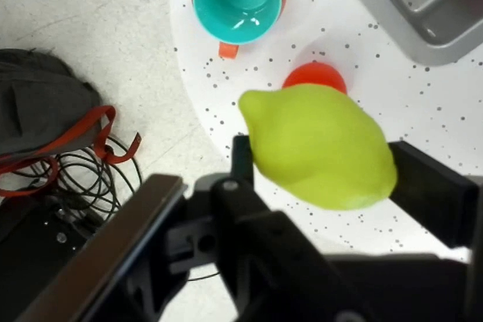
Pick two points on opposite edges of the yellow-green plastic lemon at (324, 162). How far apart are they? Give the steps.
Actual span ≈ 4.7 cm
Opposite edges: (302, 84), (337, 209)
Span in the image = √((337 - 302)² + (209 - 84)²) = 130 px
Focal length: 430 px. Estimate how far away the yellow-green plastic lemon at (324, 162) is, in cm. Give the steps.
Distance = focal length · actual span / span in the image = 430 · 4.7 / 130 = 15.5 cm
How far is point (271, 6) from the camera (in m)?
0.268
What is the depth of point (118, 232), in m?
0.097
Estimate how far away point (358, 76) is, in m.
0.314
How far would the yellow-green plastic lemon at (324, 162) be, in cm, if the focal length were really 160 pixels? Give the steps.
Distance = focal length · actual span / span in the image = 160 · 4.7 / 130 = 5.8 cm
